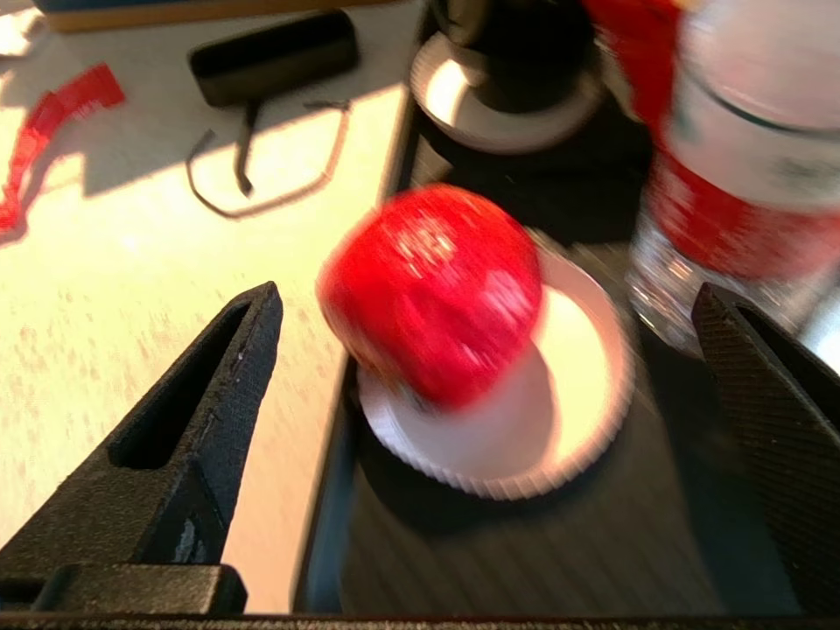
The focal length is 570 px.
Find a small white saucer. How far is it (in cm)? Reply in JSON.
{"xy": [572, 437], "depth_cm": 23.7}
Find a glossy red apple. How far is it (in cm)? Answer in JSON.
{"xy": [430, 292], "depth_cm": 19.7}
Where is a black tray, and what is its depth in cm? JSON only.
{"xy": [512, 542], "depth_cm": 21.8}
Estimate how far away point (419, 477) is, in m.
0.23
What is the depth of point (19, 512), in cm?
25.1
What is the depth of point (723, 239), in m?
0.18
